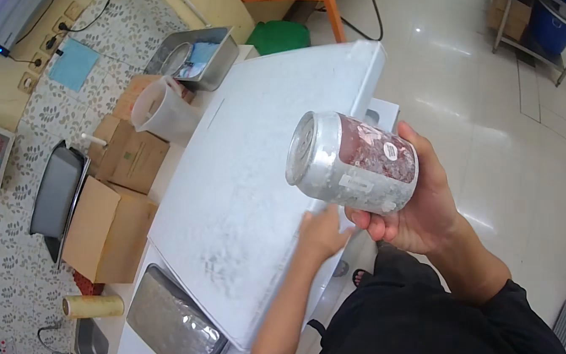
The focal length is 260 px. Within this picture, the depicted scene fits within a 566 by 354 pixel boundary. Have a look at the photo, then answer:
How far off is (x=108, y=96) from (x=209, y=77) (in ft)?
1.858

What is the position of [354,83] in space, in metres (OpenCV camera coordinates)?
(0.168, -0.221, 0.567)

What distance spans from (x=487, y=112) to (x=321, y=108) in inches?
60.37

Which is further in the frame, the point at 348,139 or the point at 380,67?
the point at 380,67

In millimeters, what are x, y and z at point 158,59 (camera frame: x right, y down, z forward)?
(-684, -664, 1226)

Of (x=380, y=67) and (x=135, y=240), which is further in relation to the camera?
(x=135, y=240)

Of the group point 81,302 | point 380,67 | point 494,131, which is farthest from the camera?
point 494,131

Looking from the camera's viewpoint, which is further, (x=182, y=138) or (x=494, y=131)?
(x=494, y=131)

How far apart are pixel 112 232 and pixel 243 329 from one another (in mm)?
679

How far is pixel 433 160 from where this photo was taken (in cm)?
19.3

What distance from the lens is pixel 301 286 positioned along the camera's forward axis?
15.79 inches

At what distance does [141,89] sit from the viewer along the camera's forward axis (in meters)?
1.075

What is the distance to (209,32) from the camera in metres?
1.163

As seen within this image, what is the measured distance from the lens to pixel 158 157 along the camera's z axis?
106.4cm

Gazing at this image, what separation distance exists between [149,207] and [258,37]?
3.985 feet

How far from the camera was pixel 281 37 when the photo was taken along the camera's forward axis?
57.70 inches

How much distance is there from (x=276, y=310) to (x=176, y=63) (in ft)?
4.474

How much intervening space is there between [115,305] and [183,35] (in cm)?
141.3

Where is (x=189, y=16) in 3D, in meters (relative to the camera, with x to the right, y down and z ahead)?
(-0.467, -0.821, 1.081)

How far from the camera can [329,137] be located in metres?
0.163

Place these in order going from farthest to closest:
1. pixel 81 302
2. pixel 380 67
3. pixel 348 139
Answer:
pixel 81 302, pixel 380 67, pixel 348 139

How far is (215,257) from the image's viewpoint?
62.7 cm

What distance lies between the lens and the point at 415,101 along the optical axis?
1.594 meters
